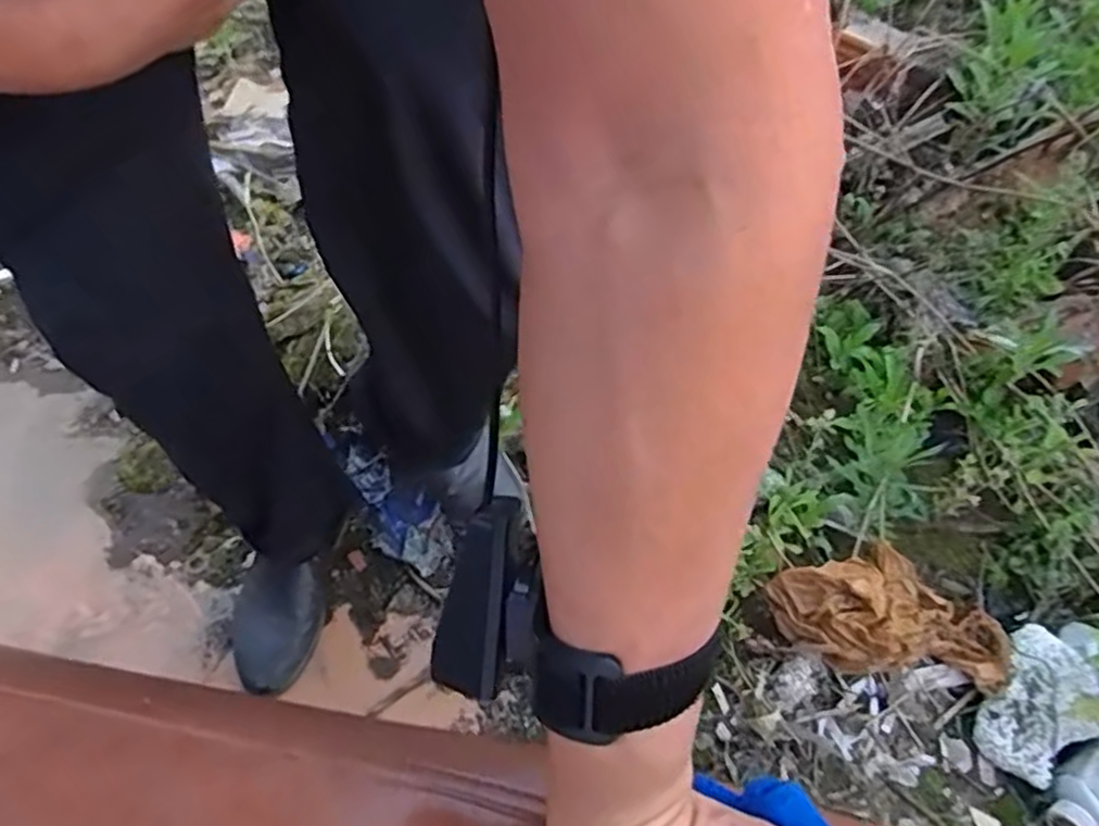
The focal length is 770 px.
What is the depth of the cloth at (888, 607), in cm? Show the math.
Edge pixels: (790, 567), (998, 691)
Actual size ≈ 27.2 cm
Apparent size = √((998 − 790)² + (691 − 567)²) = 242 px
Depth = focal length × actual size ÷ apparent size = 770 × 27.2 ÷ 242 = 86.5 cm
